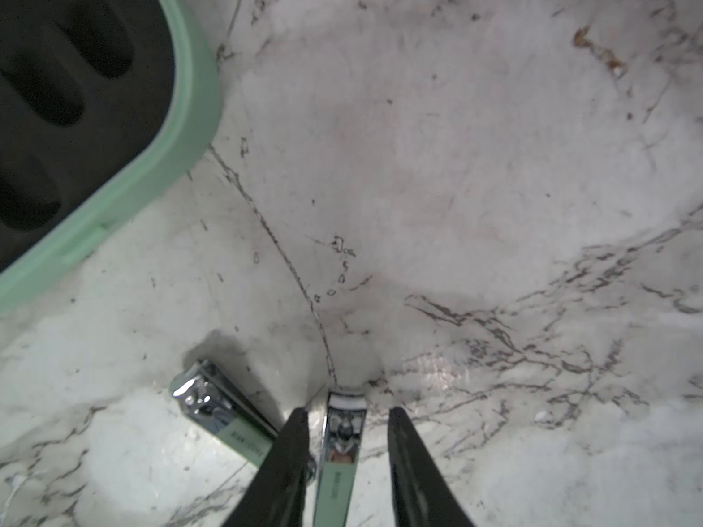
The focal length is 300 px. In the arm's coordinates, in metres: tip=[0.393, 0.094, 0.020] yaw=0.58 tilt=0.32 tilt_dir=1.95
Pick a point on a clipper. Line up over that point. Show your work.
Clipper: pixel (339, 461)
Spot straight below the gripper: (353, 430)
Gap right in the image ≈ -0.004 m
Gap up in the image ≈ -0.010 m
Image right, in the arm's axes = (cos(yaw), sin(yaw)) = (cos(0.58), sin(0.58)) = (0.836, 0.548)
Image up, in the arm's axes = (-sin(yaw), cos(yaw)) = (-0.548, 0.836)
Move = gap right × image right + gap up × image up = -0.004 × (0.836, 0.548) + (-0.010) × (-0.548, 0.836) = (0.002, -0.011) m
Goal = tip + move = (0.393, 0.094) + (0.002, -0.011) = (0.395, 0.083) m
Distance to move = √(0.002² + (-0.011)²) = 0.011 m
Lined up before moving (within 0.02 m)? 0.011 < 0.02, so yes
